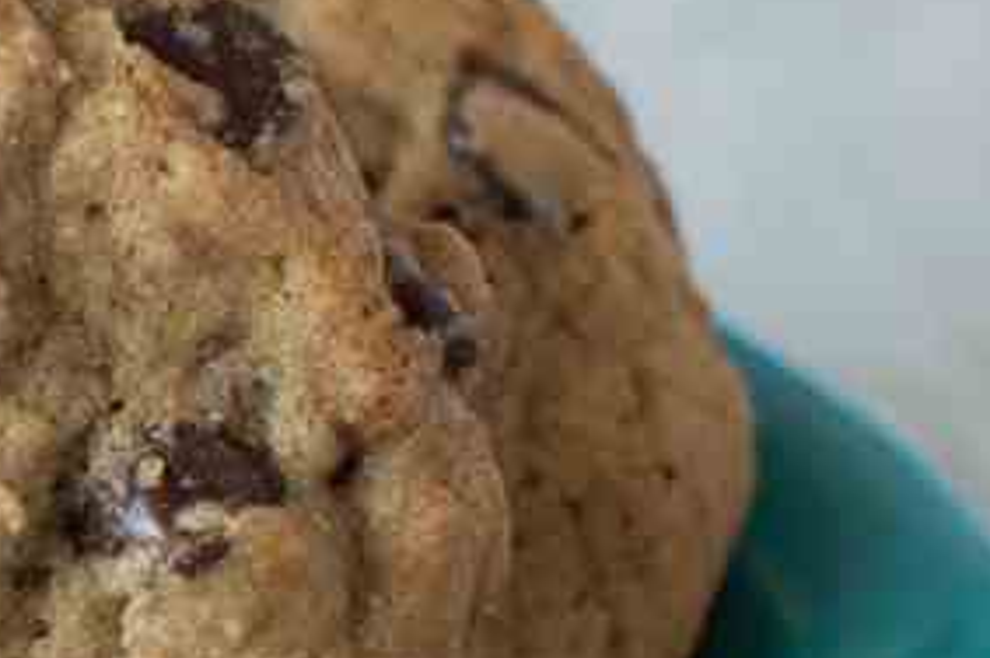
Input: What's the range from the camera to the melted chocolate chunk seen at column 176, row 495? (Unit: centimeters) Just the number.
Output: 38
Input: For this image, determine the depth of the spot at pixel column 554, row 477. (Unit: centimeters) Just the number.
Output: 42
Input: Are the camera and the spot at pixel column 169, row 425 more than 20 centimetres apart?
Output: Yes.
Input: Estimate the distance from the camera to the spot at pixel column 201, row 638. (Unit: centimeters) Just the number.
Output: 38
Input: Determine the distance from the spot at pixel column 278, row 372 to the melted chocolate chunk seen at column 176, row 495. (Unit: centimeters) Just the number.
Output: 1
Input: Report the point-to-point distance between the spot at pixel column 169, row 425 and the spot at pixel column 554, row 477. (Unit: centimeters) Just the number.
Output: 4
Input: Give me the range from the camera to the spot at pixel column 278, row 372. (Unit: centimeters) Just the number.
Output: 39
